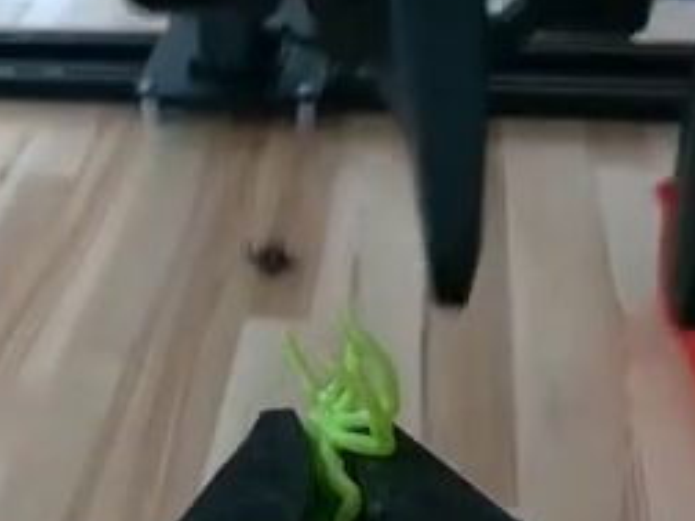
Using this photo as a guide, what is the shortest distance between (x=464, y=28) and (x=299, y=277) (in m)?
0.37

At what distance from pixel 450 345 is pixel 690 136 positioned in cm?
34.3

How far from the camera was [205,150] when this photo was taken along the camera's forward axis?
580mm

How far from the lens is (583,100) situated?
605 mm

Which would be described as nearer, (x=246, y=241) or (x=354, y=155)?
(x=246, y=241)

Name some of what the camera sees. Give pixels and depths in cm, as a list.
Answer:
- yellow-green spider trinket (340, 414): 10.1 cm

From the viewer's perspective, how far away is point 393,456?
0.09 m

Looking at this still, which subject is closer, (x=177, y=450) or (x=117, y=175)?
(x=177, y=450)

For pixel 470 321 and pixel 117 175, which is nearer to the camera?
pixel 470 321

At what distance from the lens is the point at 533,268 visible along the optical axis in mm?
491

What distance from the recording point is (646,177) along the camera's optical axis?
1.830 feet

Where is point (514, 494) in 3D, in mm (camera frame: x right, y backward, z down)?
(68, -378, 98)

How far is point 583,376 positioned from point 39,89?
424 millimetres

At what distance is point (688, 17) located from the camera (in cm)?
69.6

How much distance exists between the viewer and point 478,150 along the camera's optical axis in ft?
0.35

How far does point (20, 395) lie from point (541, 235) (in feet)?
0.96

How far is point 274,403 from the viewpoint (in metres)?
0.41

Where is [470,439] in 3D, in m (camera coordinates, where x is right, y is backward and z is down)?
(0.053, -0.400, 0.080)
